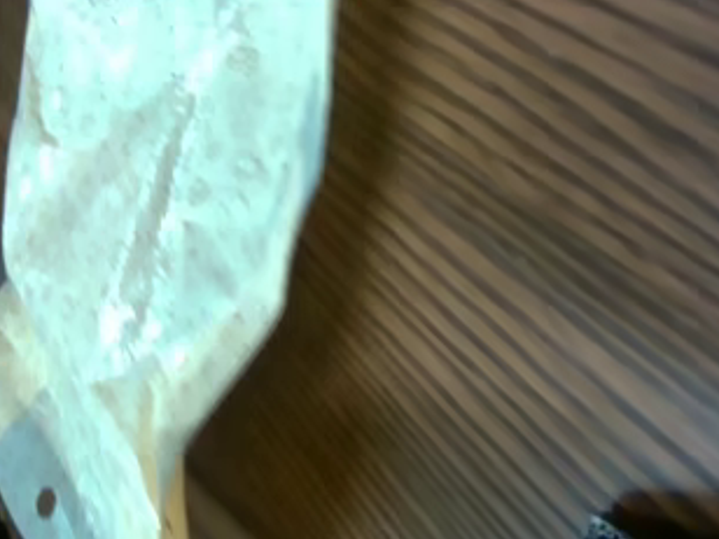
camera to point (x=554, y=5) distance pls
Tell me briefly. 103 mm or so.
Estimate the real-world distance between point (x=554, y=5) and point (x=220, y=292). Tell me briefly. Roughly 67 mm in a straight line.
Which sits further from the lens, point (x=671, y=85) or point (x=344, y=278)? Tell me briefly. Point (x=344, y=278) is the more distant one.
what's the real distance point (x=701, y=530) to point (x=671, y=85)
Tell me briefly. Straight line: 52 mm.
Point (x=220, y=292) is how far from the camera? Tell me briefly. It's roughly 129 mm from the lens.
